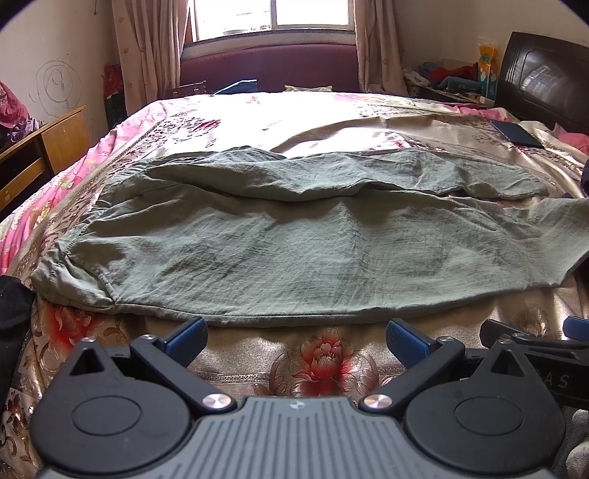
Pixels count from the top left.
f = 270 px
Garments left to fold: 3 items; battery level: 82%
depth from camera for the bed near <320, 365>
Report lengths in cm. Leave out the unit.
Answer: 18
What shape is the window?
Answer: Rectangular
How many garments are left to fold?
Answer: 3 items
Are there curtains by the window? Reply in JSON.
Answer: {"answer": "yes"}
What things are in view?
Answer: A bed with a shiny floral cover, a grey-green garment, curtains, a window, a wooden cabinet and a black gripper are in view.
